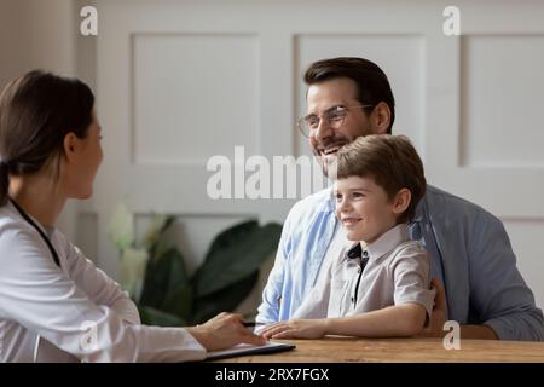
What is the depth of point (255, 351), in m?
2.796
